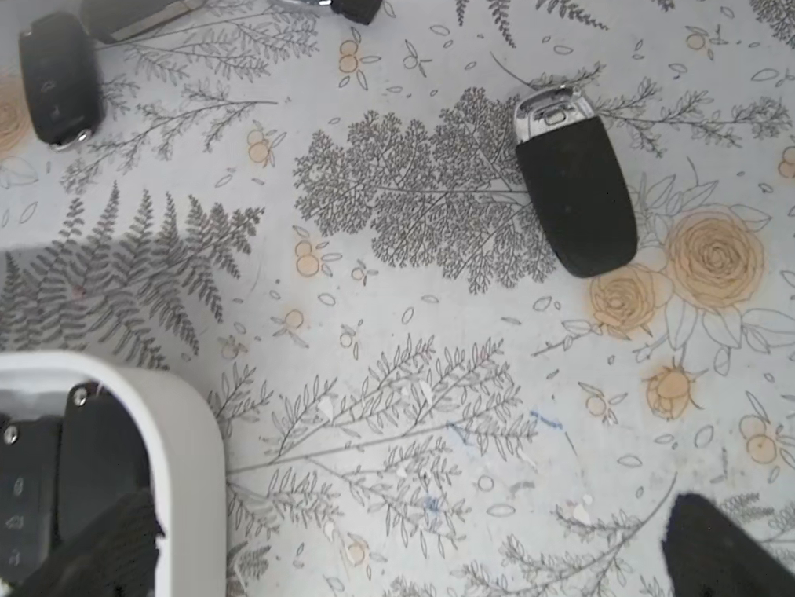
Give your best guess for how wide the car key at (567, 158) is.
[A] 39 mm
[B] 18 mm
A
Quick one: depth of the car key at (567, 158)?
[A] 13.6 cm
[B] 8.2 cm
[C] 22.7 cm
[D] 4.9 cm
C
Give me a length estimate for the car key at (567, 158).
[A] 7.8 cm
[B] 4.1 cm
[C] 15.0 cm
A
